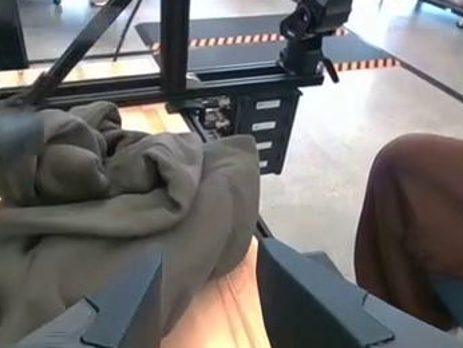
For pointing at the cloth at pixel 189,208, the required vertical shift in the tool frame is down.
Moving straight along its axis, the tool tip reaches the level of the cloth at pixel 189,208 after 25.6 cm.
